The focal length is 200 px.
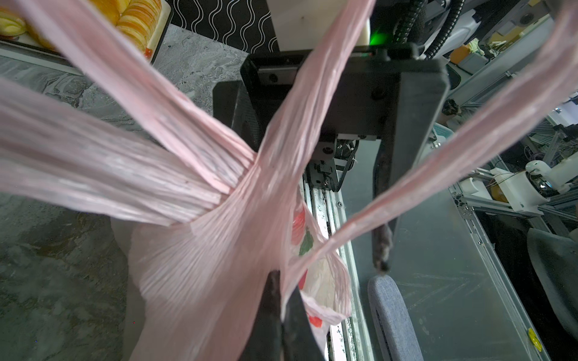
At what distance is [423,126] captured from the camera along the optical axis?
85mm

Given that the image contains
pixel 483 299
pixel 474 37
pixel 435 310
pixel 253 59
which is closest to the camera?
pixel 253 59

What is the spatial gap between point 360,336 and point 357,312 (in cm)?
2.9

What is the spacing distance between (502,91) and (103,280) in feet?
1.157

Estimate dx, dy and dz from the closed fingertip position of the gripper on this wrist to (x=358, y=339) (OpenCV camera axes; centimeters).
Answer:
(11.6, 19.4, 21.6)

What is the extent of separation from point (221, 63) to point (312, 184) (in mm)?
342

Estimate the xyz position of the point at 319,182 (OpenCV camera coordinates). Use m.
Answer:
(0.073, 0.026, 0.418)

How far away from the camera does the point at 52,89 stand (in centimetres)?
30.6

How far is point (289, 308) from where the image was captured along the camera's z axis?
69 millimetres

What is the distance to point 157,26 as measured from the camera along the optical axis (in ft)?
1.409

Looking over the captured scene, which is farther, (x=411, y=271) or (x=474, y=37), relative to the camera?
(x=411, y=271)

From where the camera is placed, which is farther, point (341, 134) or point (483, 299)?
point (483, 299)

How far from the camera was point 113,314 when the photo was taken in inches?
8.78

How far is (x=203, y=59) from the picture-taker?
0.464 metres

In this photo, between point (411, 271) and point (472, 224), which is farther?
point (472, 224)

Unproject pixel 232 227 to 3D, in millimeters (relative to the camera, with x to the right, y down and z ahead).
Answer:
(-25, 27, 100)

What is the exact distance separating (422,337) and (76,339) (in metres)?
0.494

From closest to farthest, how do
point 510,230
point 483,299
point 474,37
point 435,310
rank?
point 474,37, point 435,310, point 483,299, point 510,230

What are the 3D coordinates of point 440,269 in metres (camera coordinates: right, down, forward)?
(0.350, 0.211, 0.451)

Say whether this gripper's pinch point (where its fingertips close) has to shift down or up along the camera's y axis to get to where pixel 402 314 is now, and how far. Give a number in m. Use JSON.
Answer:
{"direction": "down", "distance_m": 0.170}

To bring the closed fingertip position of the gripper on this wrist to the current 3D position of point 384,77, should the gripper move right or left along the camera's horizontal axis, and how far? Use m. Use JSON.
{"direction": "right", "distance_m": 0.049}

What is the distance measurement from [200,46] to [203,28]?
0.325 feet

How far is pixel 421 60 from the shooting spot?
0.095m

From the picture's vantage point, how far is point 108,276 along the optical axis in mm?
235

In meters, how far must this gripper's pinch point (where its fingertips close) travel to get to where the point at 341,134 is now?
0.093

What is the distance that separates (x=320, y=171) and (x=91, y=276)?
37.1cm

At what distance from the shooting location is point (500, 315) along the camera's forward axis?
1.510ft
